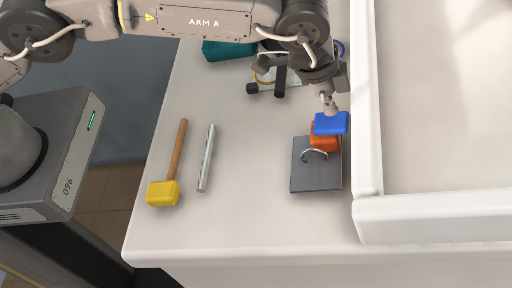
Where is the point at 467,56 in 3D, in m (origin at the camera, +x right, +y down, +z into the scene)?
(0.392, -0.162, 0.898)

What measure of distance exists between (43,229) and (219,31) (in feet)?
2.917

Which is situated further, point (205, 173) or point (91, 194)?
point (91, 194)

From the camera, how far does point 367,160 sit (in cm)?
73.0

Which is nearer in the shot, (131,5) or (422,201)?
(131,5)

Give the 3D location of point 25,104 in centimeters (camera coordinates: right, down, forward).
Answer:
(-50.9, -8.7, 107.2)

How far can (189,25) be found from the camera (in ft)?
2.043

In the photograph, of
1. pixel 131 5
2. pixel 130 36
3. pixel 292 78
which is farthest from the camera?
pixel 130 36

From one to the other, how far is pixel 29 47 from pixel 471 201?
61.3cm

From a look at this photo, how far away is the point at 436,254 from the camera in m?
0.725

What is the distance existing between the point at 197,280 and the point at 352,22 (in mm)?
599

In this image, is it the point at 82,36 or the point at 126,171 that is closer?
the point at 82,36

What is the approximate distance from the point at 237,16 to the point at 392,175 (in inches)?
15.02

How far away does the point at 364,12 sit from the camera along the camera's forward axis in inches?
36.28

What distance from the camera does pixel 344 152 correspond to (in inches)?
33.88

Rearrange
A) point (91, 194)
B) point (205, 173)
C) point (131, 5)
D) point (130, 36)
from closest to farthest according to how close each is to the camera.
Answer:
1. point (131, 5)
2. point (205, 173)
3. point (130, 36)
4. point (91, 194)

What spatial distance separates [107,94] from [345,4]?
45.03 inches

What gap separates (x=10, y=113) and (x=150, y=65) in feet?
2.858

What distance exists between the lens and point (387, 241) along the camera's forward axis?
729 millimetres

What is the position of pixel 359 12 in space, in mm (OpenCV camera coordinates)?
(198, -251, 926)

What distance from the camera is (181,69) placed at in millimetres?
1139

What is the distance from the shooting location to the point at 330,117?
825 mm

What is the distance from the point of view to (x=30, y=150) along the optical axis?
3.039ft
